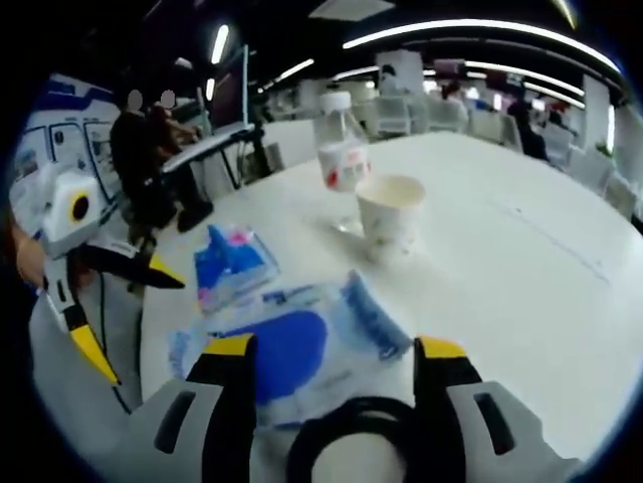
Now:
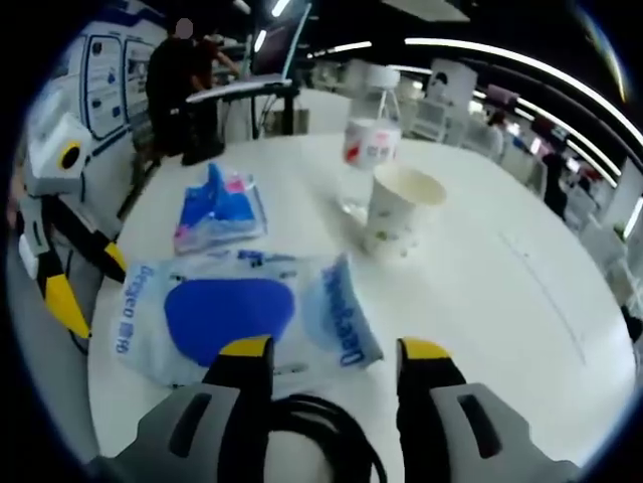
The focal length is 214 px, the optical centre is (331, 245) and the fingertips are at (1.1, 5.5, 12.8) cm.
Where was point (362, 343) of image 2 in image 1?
[392, 338]
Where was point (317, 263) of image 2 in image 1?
[334, 284]
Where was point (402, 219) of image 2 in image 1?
[393, 223]
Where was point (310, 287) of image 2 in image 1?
[335, 306]
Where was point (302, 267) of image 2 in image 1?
[322, 291]
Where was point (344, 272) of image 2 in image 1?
[358, 285]
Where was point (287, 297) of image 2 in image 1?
[318, 320]
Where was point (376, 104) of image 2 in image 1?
[338, 127]
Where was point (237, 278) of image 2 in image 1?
[269, 318]
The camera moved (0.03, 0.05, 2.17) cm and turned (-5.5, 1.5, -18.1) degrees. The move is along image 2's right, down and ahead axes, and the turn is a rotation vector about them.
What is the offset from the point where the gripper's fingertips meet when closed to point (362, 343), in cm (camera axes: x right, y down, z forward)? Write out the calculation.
In image 1: (392, 338)
Lens distortion: too large to triangulate
Estimated depth: about 11.9 cm
Right of the camera: about 1.9 cm
Down from the camera: about 6.0 cm
From the fingertips = (right, down, depth) - fingertips = (1.9, 6.0, 11.9) - (1.1, 5.5, 12.8) = (0.8, 0.5, -0.9) cm
Between the fingers? yes
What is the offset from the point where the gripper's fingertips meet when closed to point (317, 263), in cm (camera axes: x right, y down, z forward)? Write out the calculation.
In image 1: (334, 284)
Lens distortion: small
With the camera's turn undone = (334, 284) rotated by (5.5, -1.5, 18.1) degrees = (320, 262)
Parallax in x = 320 - 317 = 3 px, too small to triangulate
Estimated depth: about 19.0 cm
Right of the camera = (x - centre x) * depth / focal length = (317 - 331) * 19.0 / 214 = -1.2 cm
Down from the camera = (y - centre y) * depth / focal length = (263 - 245) * 19.0 / 214 = 1.6 cm
From the fingertips = (right, down, depth) - fingertips = (-1.2, 1.6, 19.0) - (1.1, 5.5, 12.8) = (-2.3, -3.9, 6.2) cm
Between the fingers? no
